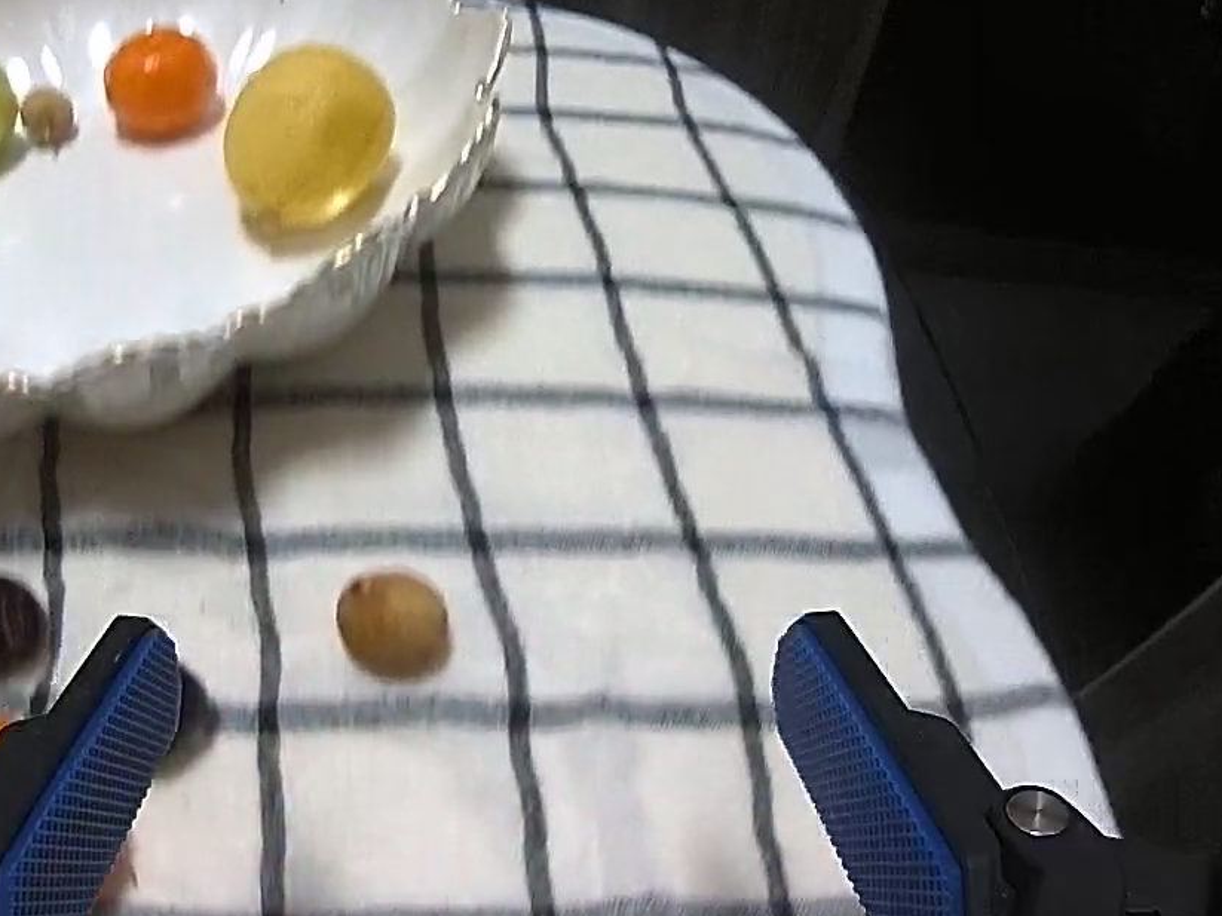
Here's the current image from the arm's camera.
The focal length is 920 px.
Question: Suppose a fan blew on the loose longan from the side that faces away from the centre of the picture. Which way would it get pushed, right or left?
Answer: right

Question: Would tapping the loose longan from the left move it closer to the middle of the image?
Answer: yes

